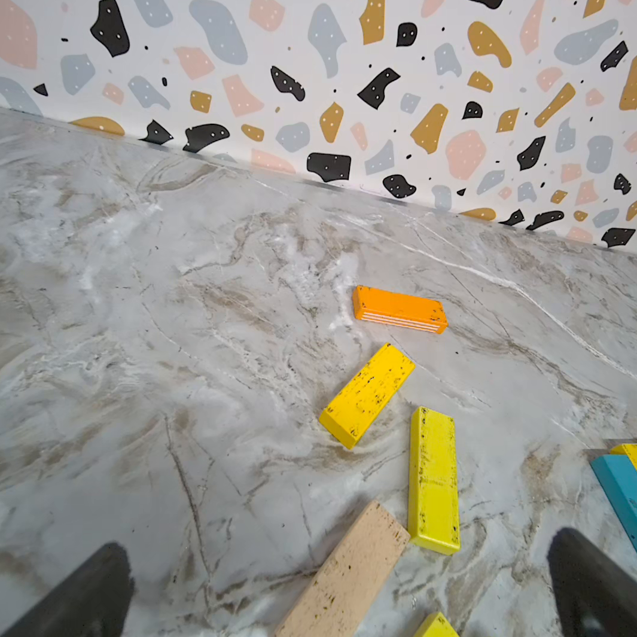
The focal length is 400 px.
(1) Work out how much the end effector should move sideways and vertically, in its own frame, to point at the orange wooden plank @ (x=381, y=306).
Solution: Right: 5.0 centimetres, then down: 5.4 centimetres
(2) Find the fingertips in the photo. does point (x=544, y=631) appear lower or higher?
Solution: Lower
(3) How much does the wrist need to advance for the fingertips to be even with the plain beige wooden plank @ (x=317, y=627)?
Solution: 5.2 centimetres
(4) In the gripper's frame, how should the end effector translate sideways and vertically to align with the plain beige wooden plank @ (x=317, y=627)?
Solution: Left: 0.4 centimetres, then down: 12.1 centimetres
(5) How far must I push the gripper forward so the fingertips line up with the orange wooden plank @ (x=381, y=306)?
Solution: 26.3 centimetres
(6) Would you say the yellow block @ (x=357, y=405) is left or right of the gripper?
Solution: Right
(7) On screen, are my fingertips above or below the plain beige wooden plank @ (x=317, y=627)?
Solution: Above
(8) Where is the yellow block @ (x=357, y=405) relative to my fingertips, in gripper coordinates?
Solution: Right: 2.3 centimetres, then down: 8.2 centimetres, then forward: 16.7 centimetres
